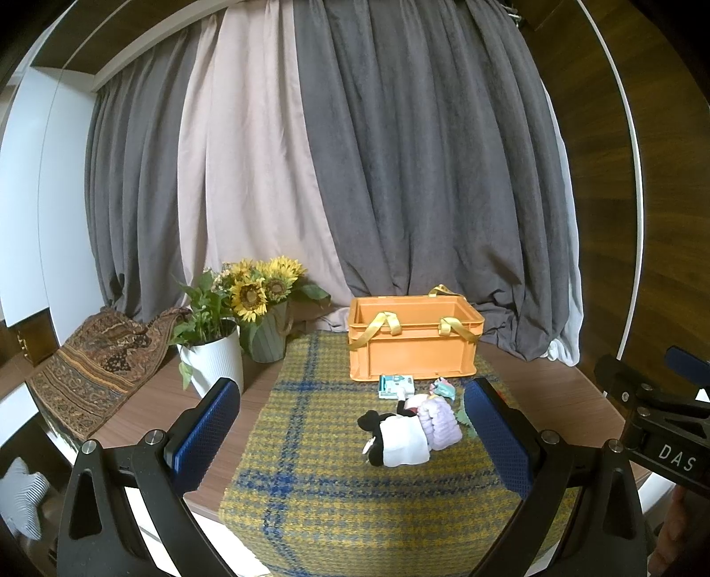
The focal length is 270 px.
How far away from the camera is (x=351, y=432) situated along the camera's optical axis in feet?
1.442

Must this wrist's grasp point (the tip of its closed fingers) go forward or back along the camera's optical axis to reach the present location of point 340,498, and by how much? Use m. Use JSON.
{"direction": "forward", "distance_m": 0.175}

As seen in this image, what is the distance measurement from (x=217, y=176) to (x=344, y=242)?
432mm

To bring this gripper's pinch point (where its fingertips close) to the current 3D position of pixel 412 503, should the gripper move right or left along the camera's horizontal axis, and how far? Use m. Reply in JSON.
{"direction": "right", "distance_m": 0.083}

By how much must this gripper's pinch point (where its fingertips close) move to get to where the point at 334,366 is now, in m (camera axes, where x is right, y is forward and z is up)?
(-0.041, 0.529, -0.125)

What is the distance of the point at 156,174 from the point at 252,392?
78.2 centimetres

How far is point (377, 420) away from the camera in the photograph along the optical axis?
38.5 cm

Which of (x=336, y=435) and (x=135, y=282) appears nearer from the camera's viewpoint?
(x=336, y=435)

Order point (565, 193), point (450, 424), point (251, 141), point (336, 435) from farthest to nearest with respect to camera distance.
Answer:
point (251, 141) → point (565, 193) → point (336, 435) → point (450, 424)

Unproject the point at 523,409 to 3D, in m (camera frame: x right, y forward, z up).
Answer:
(0.344, 0.436, -0.217)

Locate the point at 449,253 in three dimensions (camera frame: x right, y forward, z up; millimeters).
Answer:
(267, 701, 130)

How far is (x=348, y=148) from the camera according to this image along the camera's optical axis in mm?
620

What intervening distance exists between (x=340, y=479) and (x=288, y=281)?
1.428 ft

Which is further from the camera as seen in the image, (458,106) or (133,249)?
(133,249)

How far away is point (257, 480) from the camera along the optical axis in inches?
12.94

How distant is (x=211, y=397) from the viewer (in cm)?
8.7

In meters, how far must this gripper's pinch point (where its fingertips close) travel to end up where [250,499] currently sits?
0.328

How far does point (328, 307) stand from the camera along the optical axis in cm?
86.3

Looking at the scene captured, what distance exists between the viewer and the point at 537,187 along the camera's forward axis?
0.485 metres

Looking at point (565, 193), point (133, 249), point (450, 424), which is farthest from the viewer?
point (133, 249)

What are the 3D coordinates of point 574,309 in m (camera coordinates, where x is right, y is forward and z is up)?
(0.590, 0.544, -0.020)

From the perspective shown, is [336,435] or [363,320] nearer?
[336,435]

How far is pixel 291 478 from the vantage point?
0.339 meters

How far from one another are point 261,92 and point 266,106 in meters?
0.064

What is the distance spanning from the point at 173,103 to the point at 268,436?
105.4 cm

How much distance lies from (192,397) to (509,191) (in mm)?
915

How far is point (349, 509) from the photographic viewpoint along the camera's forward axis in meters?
0.288
